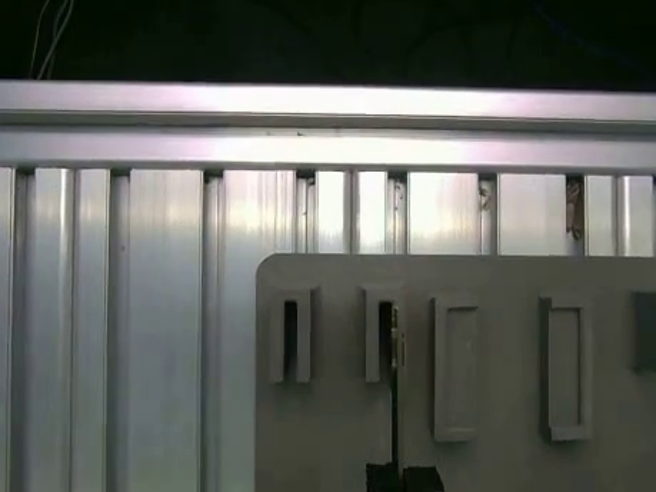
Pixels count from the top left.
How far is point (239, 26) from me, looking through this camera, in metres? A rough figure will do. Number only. 1.11
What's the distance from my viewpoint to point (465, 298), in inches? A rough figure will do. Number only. 9
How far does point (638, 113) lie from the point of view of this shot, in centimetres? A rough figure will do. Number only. 25
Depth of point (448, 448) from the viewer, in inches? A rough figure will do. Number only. 9
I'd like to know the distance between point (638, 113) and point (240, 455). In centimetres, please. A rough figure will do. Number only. 23
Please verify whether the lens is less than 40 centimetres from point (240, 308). Yes.
